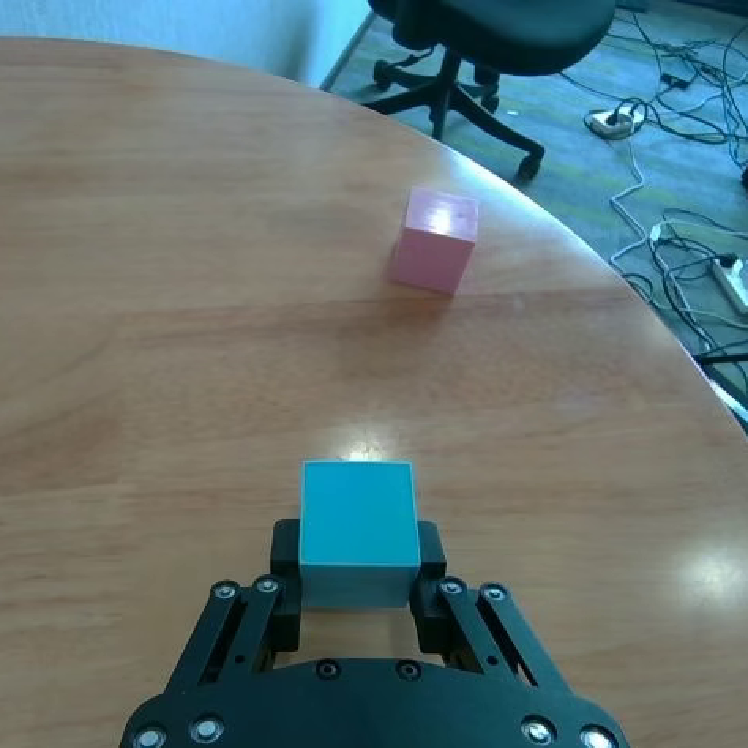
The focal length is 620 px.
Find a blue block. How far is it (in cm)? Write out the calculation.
Pixel: (360, 559)
Edge pixels: (359, 461), (359, 606)
Span in pixels = 606 - 461 = 145 px
Actual span ~ 3.9 cm
Distance from the camera = focal length * actual span / span in pixels = 620 * 3.9 / 145 = 16.7 cm
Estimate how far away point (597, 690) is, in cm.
17.8
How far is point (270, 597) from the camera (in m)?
0.14
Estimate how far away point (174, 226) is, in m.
0.28
